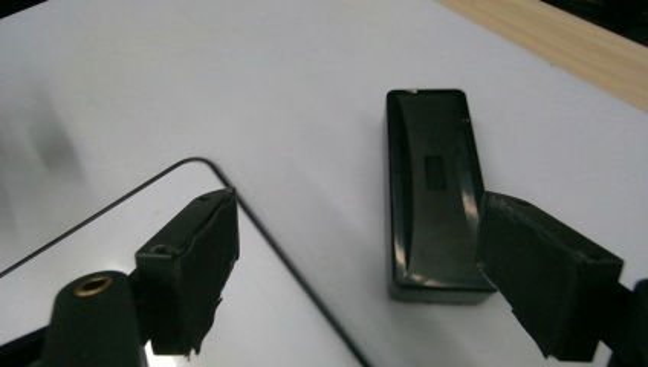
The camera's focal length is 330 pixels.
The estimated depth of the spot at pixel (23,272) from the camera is 19.8 cm.
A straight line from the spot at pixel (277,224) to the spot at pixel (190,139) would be 9.9 cm long.
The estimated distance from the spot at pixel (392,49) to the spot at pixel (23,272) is 29.8 cm.
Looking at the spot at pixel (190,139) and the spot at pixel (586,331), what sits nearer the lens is the spot at pixel (586,331).
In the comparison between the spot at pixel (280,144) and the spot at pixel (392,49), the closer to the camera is the spot at pixel (280,144).
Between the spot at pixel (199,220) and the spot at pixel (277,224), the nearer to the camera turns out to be the spot at pixel (199,220).
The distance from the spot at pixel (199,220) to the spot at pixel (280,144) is 16.2 cm.
